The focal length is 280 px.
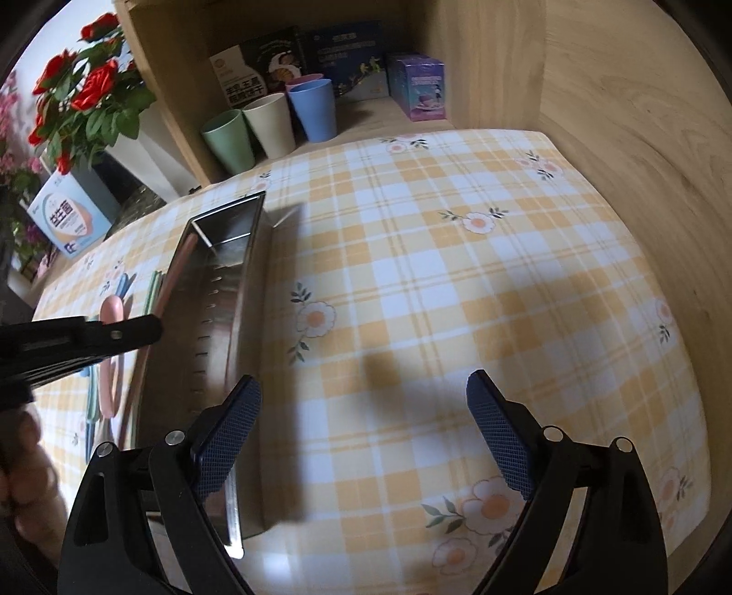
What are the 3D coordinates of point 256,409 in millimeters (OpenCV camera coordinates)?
(-43, 43, 104)

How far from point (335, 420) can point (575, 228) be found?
0.280 meters

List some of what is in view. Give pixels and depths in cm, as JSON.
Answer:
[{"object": "checked cloth", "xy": [458, 298], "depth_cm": 19.9}, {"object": "tray", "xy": [215, 293], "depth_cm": 23.9}]

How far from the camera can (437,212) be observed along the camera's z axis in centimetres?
25.0

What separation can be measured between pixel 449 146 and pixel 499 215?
14.5cm

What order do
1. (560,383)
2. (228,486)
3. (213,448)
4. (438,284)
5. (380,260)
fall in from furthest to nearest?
(380,260) → (438,284) → (560,383) → (228,486) → (213,448)

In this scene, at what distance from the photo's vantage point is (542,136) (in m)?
0.307

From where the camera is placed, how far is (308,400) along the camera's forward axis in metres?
0.176

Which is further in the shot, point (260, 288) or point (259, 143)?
point (259, 143)

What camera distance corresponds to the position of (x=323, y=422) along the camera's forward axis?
16.6 cm

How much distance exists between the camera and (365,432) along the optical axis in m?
0.159

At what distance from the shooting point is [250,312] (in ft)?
0.618

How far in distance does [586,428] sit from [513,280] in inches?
4.98

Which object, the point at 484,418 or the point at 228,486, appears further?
the point at 228,486

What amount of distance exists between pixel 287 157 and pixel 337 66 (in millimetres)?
272

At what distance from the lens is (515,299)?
0.623 feet

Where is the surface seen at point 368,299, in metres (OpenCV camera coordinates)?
(0.005, -0.004, 0.210)

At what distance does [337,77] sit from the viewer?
0.463 m
